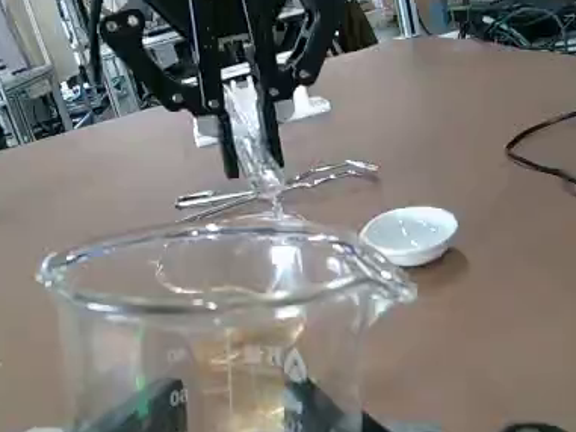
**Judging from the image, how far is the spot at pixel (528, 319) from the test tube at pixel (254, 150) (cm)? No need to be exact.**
18

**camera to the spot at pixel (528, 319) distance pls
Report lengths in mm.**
340

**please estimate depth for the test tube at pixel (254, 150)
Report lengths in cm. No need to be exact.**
34

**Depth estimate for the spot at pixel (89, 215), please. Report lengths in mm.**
717

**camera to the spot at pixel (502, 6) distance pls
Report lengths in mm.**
1154

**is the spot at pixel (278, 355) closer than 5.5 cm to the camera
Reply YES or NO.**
NO.

